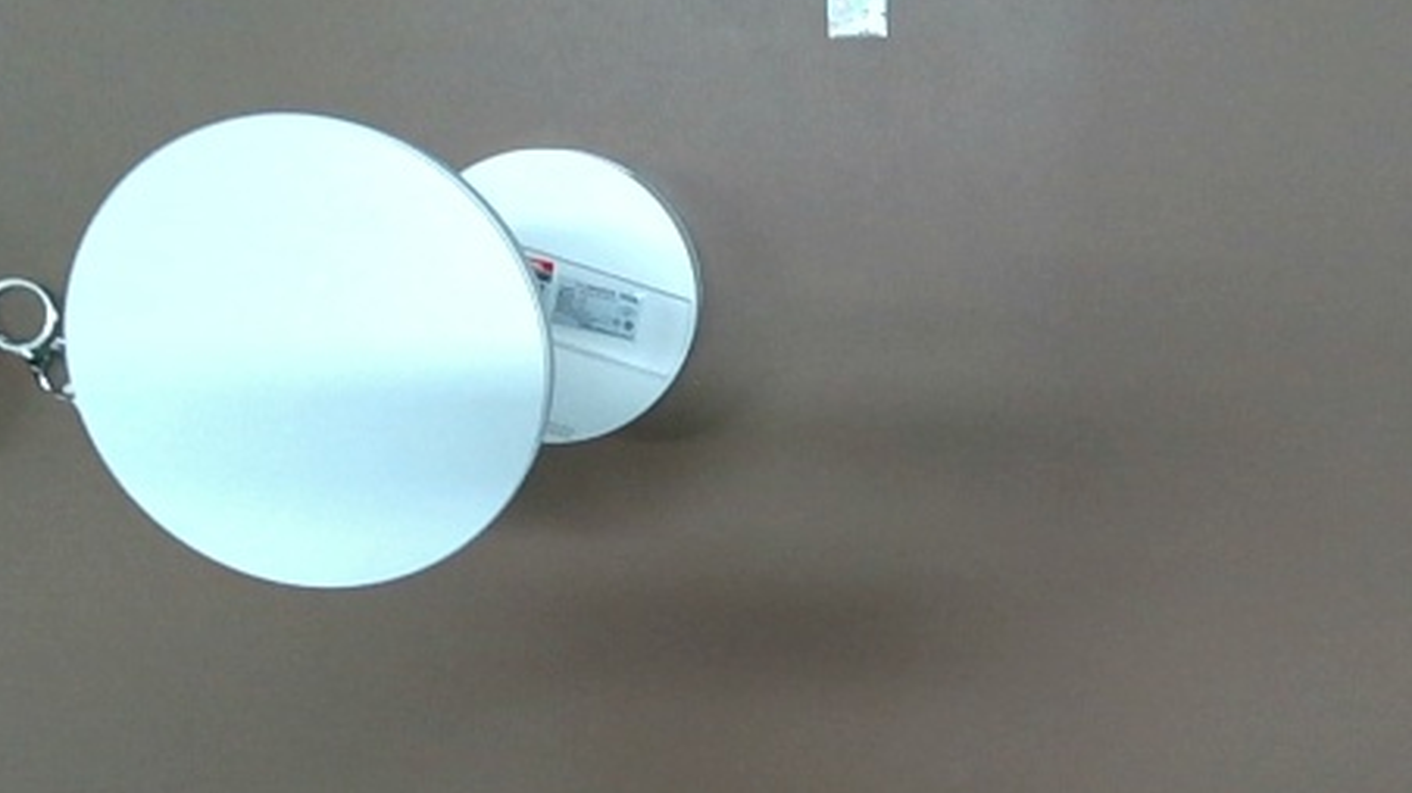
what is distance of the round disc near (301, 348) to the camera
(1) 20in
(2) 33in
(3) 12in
3
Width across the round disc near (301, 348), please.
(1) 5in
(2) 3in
1
